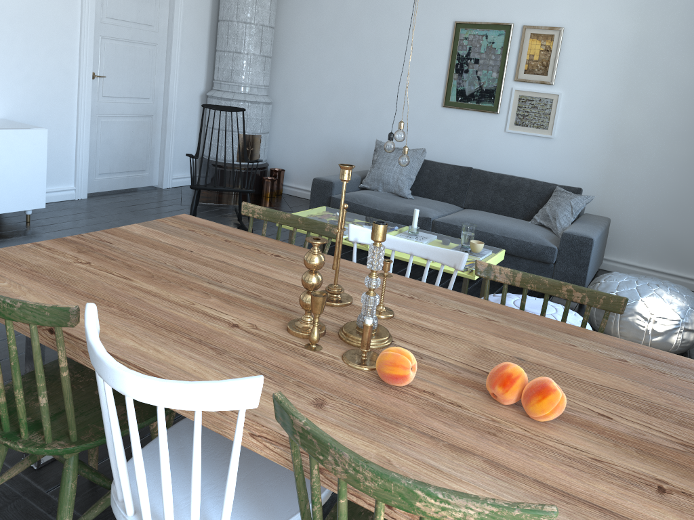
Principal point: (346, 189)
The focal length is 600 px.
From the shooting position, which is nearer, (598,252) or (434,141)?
(598,252)

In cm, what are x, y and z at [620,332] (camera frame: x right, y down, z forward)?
(161, 85, 351)

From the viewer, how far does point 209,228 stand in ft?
7.77

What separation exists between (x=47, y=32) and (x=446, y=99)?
3.57 m

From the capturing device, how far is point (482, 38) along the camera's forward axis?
18.3 feet

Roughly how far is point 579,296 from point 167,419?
4.87ft

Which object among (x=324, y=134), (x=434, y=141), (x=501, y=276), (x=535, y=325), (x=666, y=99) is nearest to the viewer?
(x=535, y=325)

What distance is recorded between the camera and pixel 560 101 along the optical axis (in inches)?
208

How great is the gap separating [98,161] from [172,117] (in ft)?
3.05

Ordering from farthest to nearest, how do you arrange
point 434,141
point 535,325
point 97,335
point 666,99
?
point 434,141 → point 666,99 → point 535,325 → point 97,335

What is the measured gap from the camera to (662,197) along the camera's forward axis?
16.2 ft

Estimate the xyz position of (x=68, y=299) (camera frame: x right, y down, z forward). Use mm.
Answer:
(-720, 286, 1541)

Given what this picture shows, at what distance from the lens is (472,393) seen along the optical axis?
4.32 ft

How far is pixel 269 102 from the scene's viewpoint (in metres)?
6.54

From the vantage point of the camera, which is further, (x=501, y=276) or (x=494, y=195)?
(x=494, y=195)

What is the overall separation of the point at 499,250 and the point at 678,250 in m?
7.60

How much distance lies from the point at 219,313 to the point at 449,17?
4.76m

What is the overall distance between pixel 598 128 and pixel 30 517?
15.9ft

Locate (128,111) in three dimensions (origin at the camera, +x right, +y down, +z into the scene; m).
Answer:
(-2.15, -0.76, 5.86)

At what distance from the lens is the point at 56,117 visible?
203 inches

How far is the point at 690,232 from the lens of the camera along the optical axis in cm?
488

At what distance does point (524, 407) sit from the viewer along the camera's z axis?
1237mm

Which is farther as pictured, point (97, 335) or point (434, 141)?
point (434, 141)
